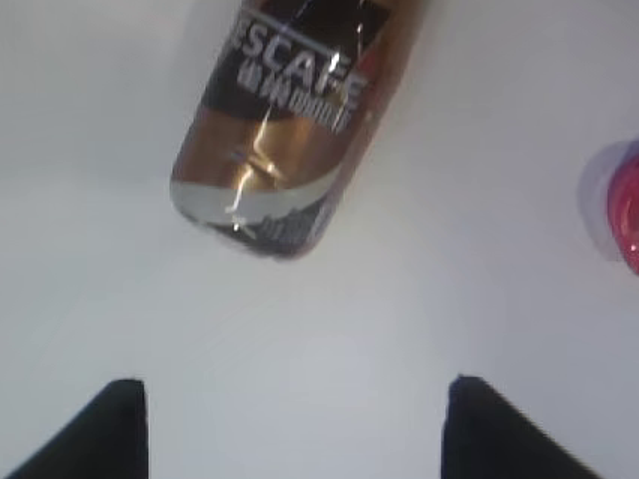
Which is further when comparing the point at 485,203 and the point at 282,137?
the point at 485,203

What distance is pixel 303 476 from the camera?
0.33 m

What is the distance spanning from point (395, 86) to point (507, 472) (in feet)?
0.58

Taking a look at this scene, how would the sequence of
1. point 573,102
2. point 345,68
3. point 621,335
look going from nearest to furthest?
point 345,68, point 573,102, point 621,335

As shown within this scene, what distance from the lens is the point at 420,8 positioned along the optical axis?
0.800ft

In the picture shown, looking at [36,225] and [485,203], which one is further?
[36,225]

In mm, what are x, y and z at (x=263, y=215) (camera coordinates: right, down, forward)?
(-18, -8, 236)

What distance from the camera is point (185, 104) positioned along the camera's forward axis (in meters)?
0.29

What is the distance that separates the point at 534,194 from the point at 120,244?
169mm

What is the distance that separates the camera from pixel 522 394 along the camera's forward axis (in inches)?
11.89

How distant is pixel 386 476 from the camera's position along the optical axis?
322 millimetres

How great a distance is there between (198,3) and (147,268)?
11.1 centimetres

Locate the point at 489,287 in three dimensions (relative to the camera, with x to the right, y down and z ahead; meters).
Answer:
(0.066, 0.019, 0.291)

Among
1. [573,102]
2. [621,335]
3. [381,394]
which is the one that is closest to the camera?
[573,102]

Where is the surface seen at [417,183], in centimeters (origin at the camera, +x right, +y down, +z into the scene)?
(3.7, -2.1, 28.4)

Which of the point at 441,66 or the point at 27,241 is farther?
the point at 27,241

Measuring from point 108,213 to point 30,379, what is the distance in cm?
9.3

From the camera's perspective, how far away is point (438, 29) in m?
0.27

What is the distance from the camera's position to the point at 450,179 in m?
0.28

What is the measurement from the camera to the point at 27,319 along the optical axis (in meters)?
0.33

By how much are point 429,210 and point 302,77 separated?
0.287 ft

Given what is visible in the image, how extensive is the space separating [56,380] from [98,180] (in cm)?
9.9

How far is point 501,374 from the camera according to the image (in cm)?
30.1
